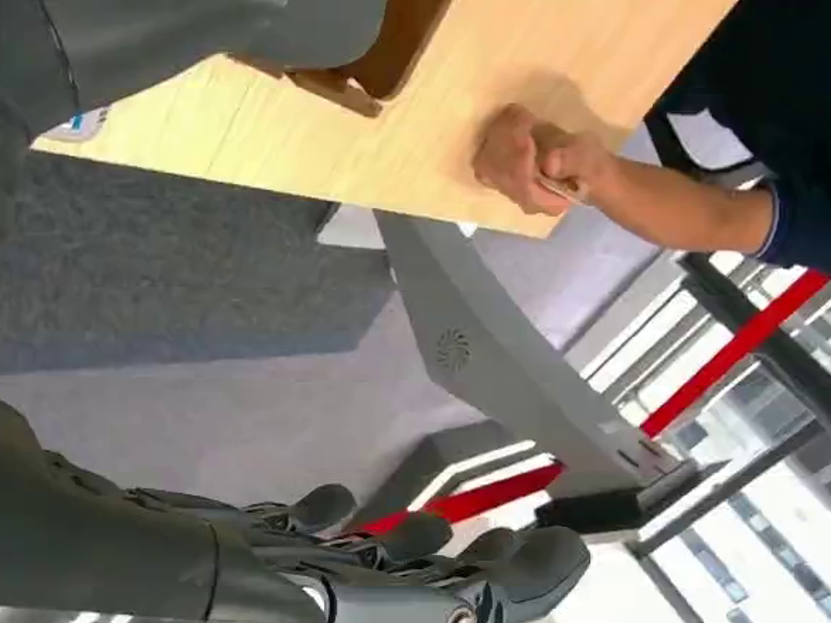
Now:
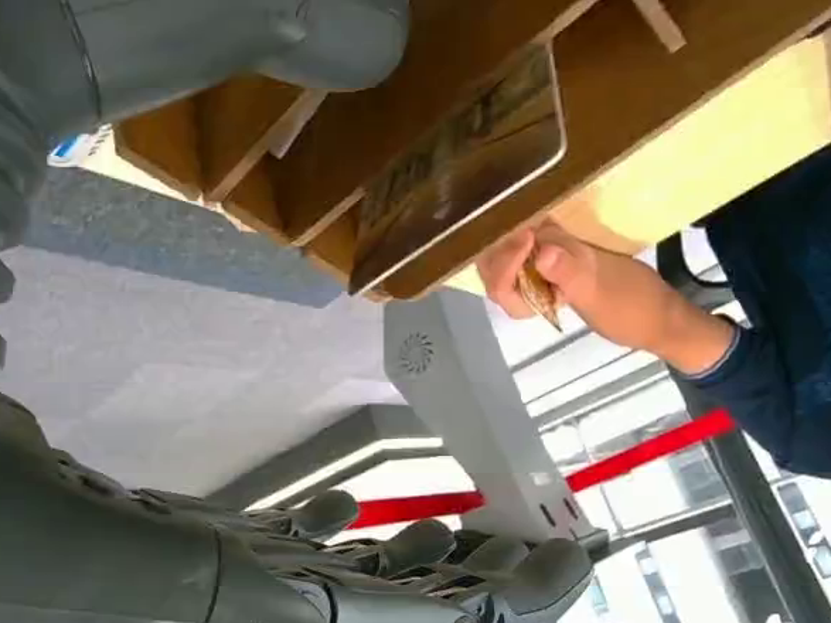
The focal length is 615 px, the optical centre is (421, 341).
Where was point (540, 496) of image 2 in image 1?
[614, 443]
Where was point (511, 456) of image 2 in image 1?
[571, 411]
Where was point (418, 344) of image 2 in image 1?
[452, 342]
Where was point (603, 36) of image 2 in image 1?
out of view
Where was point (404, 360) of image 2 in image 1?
[443, 361]
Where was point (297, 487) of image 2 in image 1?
hidden
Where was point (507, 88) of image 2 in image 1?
out of view
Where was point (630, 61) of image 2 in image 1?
out of view
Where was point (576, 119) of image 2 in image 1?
out of view
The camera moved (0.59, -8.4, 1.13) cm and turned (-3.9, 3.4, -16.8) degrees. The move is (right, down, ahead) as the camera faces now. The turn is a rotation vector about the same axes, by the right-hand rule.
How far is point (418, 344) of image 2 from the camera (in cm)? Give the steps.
Same point in image 1: (452, 342)
Lens distortion: small
With the camera's turn undone = (452, 342) rotated by (3.9, -3.4, 16.8) degrees = (420, 304)
Parallax in y = 304 - 344 = -40 px
Pixels from centre = 304 - 341 = -37 px
Depth = (focal length * move down - pixels from centre * move ahead) / parallax = (615 * (-8.4) - (-37) * 1.13) / (-40) = (-5166 - (-41.81)) / (-40) = -5124.19 / (-40) = 128.1 cm
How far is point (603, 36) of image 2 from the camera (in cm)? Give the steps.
Same point in image 1: out of view, so can't triangulate
Estimated depth ≈ 14.1 cm
